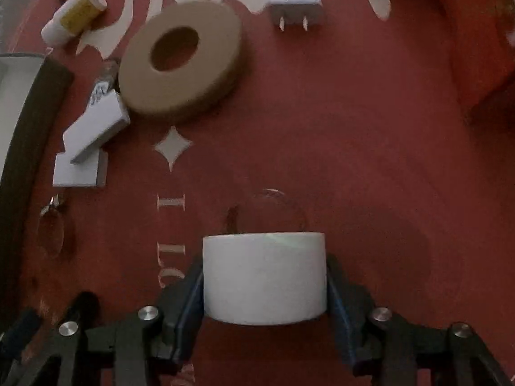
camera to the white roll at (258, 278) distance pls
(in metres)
0.087 metres.
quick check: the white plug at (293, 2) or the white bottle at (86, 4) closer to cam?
The white plug.
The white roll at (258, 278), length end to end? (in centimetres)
4.5 centimetres.
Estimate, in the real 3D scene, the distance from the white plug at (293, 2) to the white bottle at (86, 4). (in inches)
7.1 inches.
